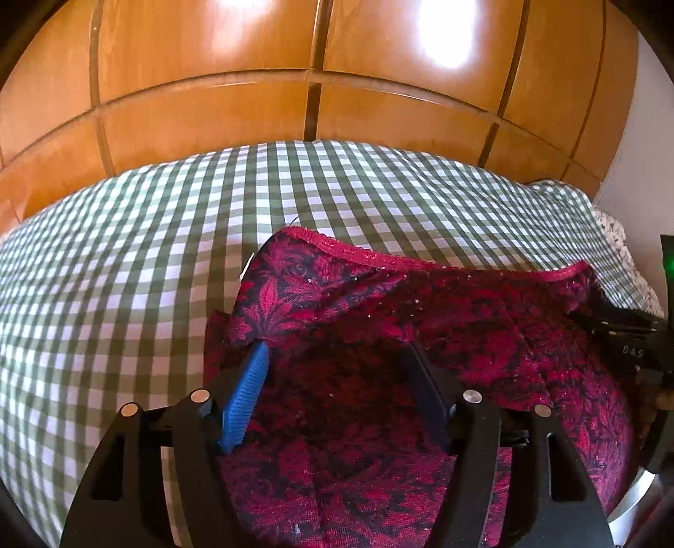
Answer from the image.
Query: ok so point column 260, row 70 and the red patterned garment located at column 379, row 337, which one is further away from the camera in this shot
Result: point column 260, row 70
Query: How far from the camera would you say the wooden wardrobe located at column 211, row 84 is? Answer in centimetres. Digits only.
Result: 29
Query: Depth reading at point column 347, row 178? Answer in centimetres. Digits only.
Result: 32
